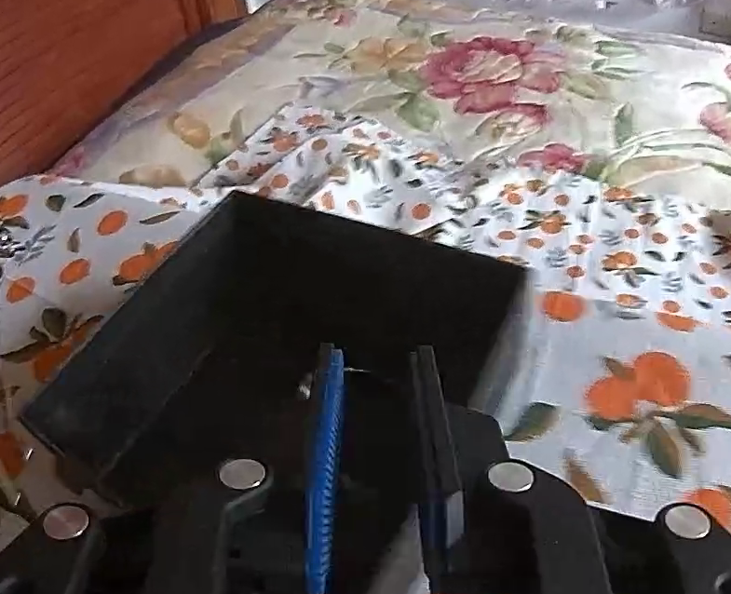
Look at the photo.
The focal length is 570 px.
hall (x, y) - Can't see any hall.
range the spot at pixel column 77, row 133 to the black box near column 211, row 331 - 94.3 centimetres.
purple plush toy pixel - No purple plush toy visible.
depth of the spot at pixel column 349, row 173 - 66.0 centimetres.
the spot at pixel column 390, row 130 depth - 86.5 centimetres.
